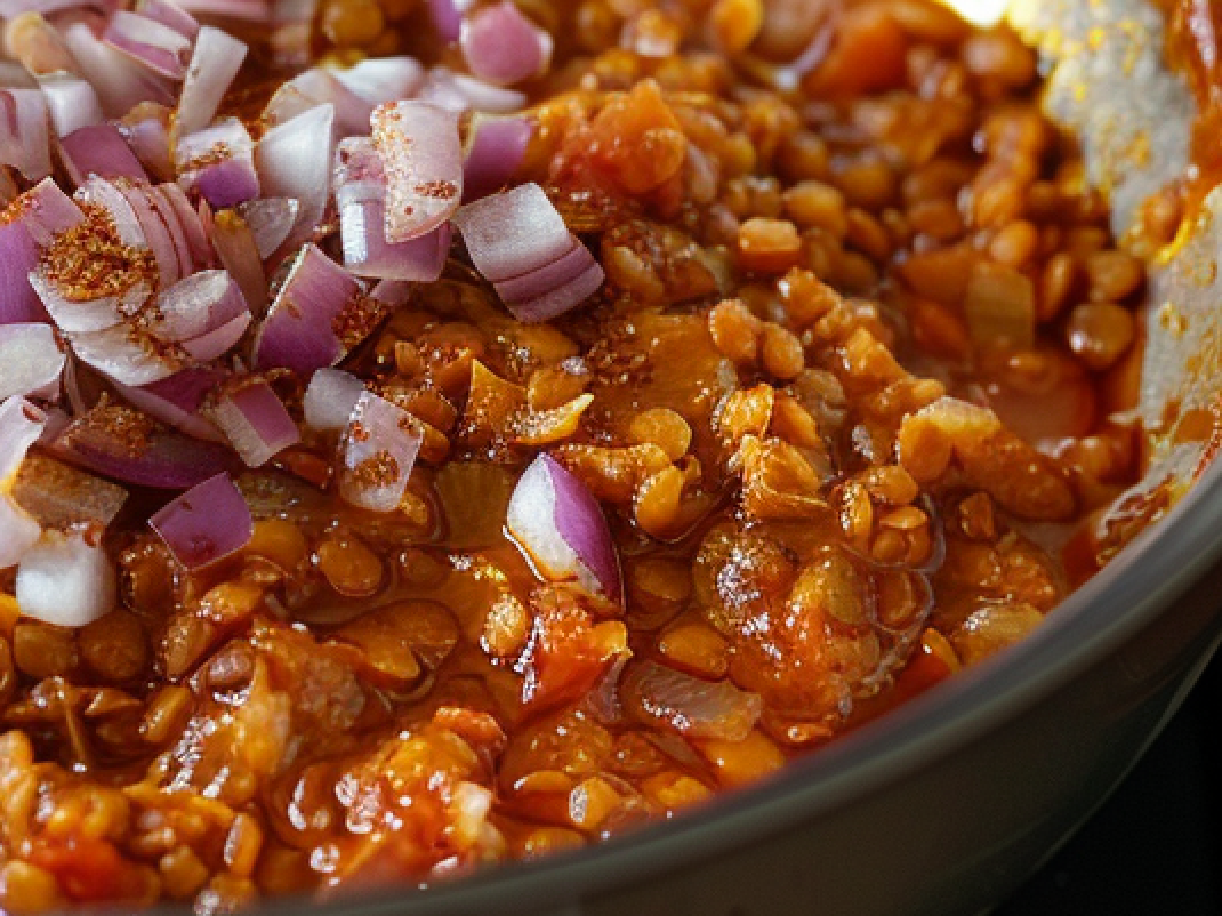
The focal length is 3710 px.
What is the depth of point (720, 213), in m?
0.433
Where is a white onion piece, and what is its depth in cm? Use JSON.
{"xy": [565, 533], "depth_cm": 39.2}
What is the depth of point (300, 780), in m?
0.374
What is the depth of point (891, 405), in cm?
41.5
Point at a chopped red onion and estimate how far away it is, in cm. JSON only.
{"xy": [140, 448], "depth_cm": 39.2}
